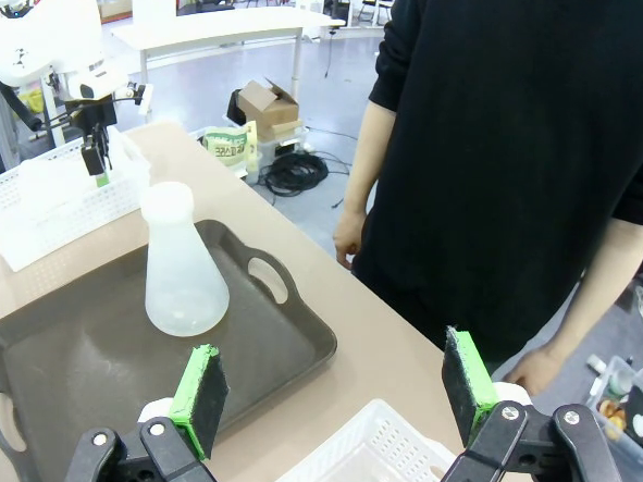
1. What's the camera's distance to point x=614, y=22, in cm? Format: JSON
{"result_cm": 26.4}
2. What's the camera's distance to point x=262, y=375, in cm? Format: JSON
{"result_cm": 41.4}
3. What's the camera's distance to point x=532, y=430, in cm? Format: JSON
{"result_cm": 8.1}
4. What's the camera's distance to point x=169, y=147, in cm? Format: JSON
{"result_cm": 76.0}
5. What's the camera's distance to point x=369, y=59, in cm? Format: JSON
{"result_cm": 406.3}
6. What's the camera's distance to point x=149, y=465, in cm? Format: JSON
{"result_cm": 8.0}
